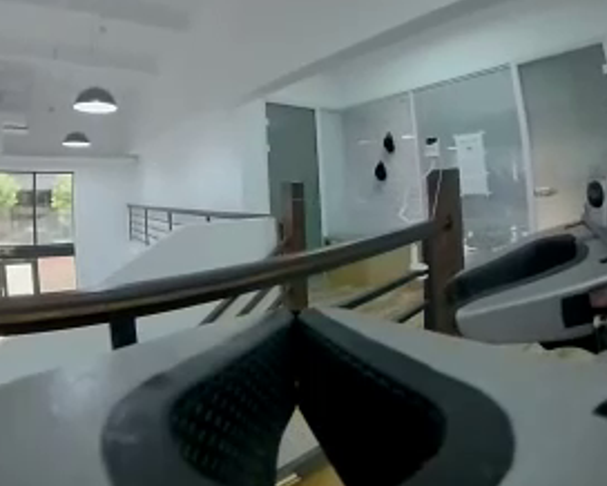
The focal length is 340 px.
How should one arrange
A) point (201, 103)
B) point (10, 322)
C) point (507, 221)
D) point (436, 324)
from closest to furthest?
point (10, 322)
point (436, 324)
point (507, 221)
point (201, 103)

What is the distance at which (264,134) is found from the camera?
406.4cm

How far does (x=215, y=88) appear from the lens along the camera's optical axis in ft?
11.835

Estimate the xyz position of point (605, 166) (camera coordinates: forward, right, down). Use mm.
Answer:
(2630, 2948, -557)

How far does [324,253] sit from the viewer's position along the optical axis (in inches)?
46.08

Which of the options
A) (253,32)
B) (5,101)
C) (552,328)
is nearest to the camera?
(552,328)

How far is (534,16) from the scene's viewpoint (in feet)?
8.636

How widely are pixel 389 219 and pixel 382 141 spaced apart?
3.568 ft

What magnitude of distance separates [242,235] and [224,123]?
1.945 metres

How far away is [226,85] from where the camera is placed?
3416mm

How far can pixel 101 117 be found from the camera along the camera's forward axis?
229.41 inches

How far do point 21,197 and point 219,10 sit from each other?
5.524 meters

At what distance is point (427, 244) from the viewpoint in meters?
1.776

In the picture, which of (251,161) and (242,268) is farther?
(251,161)

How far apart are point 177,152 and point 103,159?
214.5 cm

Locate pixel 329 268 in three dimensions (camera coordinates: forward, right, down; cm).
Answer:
(120.2, 8.9, 9.1)

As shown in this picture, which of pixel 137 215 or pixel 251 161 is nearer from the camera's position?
pixel 251 161

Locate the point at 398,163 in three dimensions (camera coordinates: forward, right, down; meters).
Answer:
(4.357, 1.280, -1.021)

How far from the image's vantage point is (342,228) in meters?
5.178

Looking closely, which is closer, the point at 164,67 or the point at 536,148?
the point at 536,148

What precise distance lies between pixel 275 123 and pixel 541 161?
3.204 metres

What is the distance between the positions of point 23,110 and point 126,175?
2561mm

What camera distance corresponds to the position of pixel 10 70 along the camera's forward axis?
426.2 centimetres
